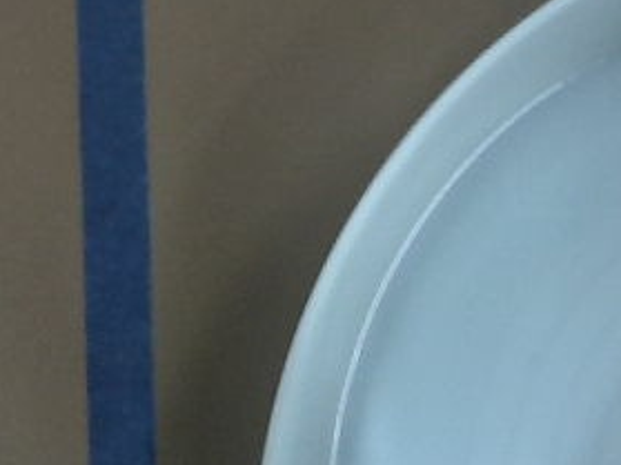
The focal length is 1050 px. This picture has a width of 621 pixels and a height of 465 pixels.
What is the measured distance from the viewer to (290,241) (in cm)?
17.2

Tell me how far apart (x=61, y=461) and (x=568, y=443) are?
0.082 metres

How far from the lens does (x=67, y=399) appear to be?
168mm

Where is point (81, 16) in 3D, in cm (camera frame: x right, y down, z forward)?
(-3.6, -3.4, 16.3)

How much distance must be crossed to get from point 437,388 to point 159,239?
51 mm

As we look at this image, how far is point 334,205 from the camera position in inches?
6.80

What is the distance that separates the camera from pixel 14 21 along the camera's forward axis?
0.532ft

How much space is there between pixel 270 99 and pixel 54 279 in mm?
45

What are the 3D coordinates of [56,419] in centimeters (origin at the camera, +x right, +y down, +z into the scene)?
(-4.0, 3.0, 16.8)

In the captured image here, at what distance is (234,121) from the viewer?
169 millimetres

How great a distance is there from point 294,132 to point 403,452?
5.4 cm

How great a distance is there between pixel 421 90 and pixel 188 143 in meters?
0.040

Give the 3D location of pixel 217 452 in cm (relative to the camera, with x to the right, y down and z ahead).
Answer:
(-1.5, 3.6, 17.3)

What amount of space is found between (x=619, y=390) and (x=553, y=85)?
5.1 centimetres

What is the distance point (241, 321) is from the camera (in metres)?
0.172

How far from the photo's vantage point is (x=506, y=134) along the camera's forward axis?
0.554 ft

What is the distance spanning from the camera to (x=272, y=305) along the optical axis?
17.2 centimetres

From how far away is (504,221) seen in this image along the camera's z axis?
0.557ft
